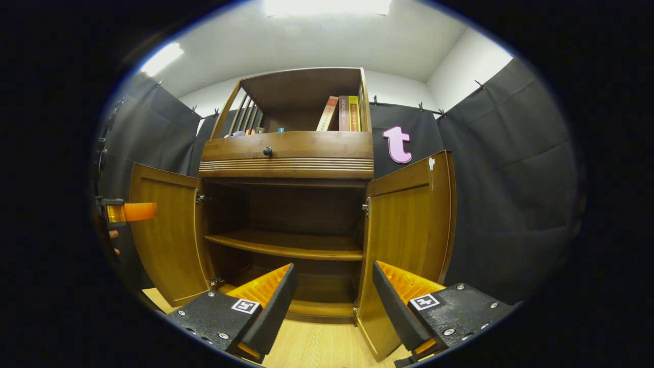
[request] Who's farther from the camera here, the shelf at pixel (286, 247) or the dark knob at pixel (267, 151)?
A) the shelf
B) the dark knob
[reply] A
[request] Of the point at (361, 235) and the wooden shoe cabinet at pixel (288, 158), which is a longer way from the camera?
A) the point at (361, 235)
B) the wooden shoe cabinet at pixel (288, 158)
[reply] A
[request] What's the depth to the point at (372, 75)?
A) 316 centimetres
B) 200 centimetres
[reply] B
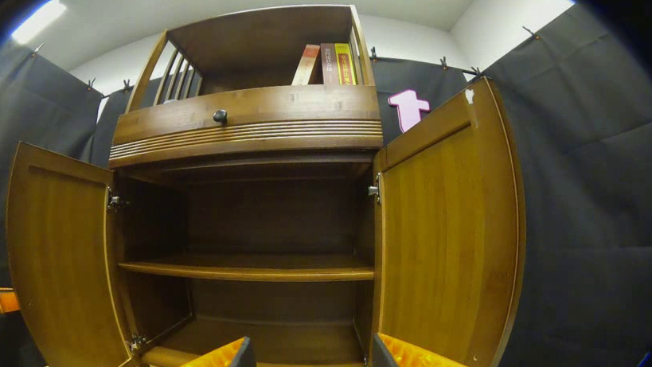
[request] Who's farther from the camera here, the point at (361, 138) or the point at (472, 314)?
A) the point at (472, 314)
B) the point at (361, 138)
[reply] B
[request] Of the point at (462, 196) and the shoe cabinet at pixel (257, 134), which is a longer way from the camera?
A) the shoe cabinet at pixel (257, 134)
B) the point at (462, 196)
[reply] A
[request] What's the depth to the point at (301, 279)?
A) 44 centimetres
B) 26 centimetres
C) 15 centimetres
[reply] A
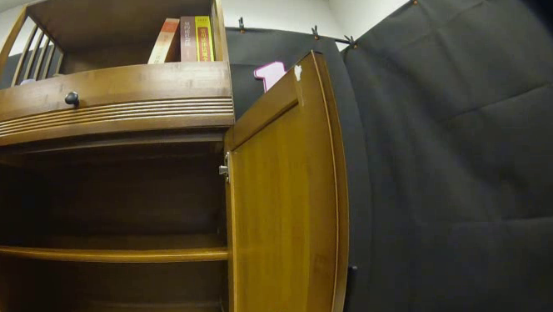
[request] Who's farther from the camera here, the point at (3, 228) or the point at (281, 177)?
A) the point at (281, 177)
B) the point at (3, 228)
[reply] B
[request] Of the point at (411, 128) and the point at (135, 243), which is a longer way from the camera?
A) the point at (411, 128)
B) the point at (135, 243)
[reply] A
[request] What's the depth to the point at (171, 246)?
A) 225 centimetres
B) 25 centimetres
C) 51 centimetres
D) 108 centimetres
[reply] C
